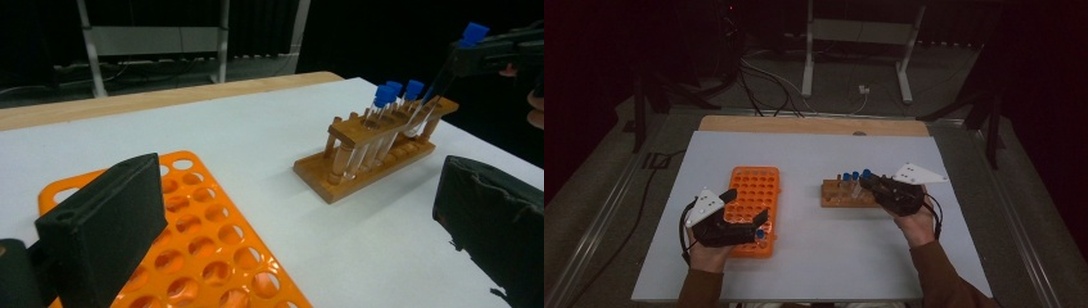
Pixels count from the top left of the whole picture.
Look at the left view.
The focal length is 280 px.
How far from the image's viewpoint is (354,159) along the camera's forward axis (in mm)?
323

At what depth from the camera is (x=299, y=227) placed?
28.0 cm

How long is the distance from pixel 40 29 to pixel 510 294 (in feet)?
5.63

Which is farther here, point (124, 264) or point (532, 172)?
point (532, 172)

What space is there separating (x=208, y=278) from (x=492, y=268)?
0.15m

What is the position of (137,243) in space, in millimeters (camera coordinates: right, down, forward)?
(-36, 23, 73)

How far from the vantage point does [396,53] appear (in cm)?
112.5

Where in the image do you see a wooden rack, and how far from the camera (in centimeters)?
(372, 159), 35.7 centimeters

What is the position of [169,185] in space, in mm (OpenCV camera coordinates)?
(-88, 26, 237)

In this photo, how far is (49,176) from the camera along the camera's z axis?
0.922 ft

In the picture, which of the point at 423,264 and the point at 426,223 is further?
the point at 426,223

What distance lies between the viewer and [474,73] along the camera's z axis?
239mm

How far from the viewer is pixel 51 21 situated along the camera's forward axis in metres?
1.65

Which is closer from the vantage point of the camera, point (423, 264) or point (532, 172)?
point (423, 264)

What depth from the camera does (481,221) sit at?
68 mm

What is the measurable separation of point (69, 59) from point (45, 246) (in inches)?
89.68

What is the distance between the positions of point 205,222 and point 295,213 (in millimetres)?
116

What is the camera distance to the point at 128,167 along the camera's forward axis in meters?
0.07
